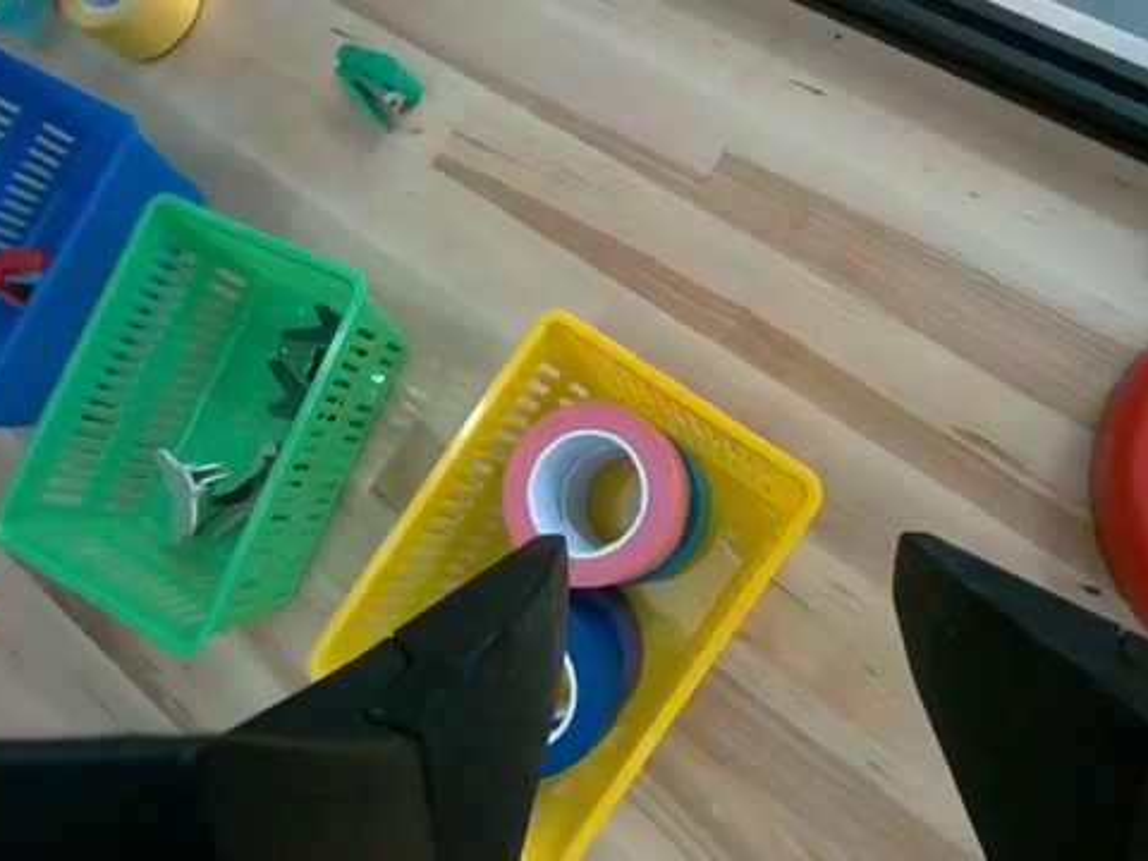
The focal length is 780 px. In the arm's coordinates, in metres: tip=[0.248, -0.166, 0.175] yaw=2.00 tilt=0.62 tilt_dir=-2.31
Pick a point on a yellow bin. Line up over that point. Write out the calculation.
Yellow bin: pixel (587, 601)
Spot straight below the gripper: (832, 581)
Offset right in the image ≈ -0.080 m
Offset up in the image ≈ -0.007 m
Image right, in the arm's axes = (cos(yaw), sin(yaw)) = (cos(2.00), sin(2.00)) = (-0.416, 0.909)
Image up, in the arm's axes = (-sin(yaw), cos(yaw)) = (-0.909, -0.416)
Move = offset right · image right + offset up · image up = -0.080 · (-0.416, 0.909) + (-0.007) · (-0.909, -0.416) = (0.040, -0.070) m
Goal = tip + move = (0.248, -0.166) + (0.040, -0.070) = (0.288, -0.236) m
Distance to move = √(0.040² + (-0.070)²) = 0.081 m
Already lined up (within 0.02 m)? 0.081 ≥ 0.02, so no
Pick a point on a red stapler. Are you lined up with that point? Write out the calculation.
Red stapler: pixel (8, 276)
Spot straight below the gripper: (832, 581)
Offset right in the image ≈ -0.385 m
Offset up in the image ≈ 0.143 m
Image right, in the arm's axes = (cos(yaw), sin(yaw)) = (cos(2.00), sin(2.00)) = (-0.416, 0.909)
Image up, in the arm's axes = (-sin(yaw), cos(yaw)) = (-0.909, -0.416)
Move = offset right · image right + offset up · image up = -0.385 · (-0.416, 0.909) + 0.143 · (-0.909, -0.416) = (0.030, -0.409) m
Goal = tip + move = (0.248, -0.166) + (0.030, -0.409) = (0.278, -0.575) m
Distance to move = √(0.030² + (-0.409)²) = 0.410 m
Lined up (within 0.02 m)? 0.410 ≥ 0.02, so no
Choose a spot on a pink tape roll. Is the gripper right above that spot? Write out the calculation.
Pink tape roll: pixel (596, 489)
Spot straight below the gripper: (832, 581)
Offset right in the image ≈ -0.089 m
Offset up in the image ≈ 0.035 m
Image right, in the arm's axes = (cos(yaw), sin(yaw)) = (cos(2.00), sin(2.00)) = (-0.416, 0.909)
Image up, in the arm's axes = (-sin(yaw), cos(yaw)) = (-0.909, -0.416)
Move = offset right · image right + offset up · image up = -0.089 · (-0.416, 0.909) + 0.035 · (-0.909, -0.416) = (0.005, -0.095) m
Goal = tip + move = (0.248, -0.166) + (0.005, -0.095) = (0.253, -0.261) m
Distance to move = √(0.005² + (-0.095)²) = 0.095 m
Lined up (within 0.02 m)? 0.095 ≥ 0.02, so no
